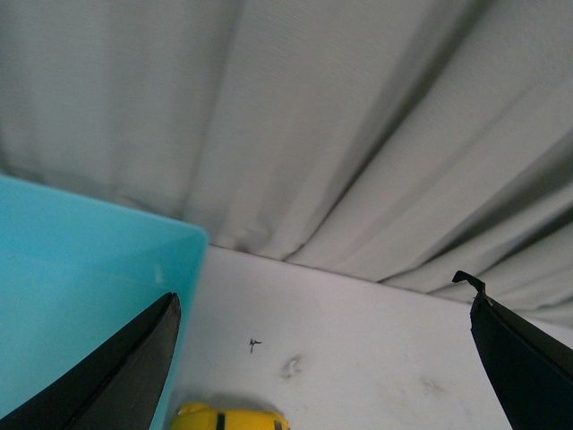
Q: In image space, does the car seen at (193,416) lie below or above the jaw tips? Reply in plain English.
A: The car seen at (193,416) appears below the jaw tips in the shot.
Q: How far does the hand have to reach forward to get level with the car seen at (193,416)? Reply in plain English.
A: Approx. 9.2 cm.
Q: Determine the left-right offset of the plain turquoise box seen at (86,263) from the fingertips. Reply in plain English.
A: I'd say 20.7 cm left.
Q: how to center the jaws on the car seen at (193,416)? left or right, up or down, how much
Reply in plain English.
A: Move the gripper 8.3 cm left and 21.1 cm down.
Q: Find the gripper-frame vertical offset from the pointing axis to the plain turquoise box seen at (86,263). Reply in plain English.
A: In the gripper's frame, the vertical correction needed to align with the plain turquoise box seen at (86,263) is 14.4 cm down.
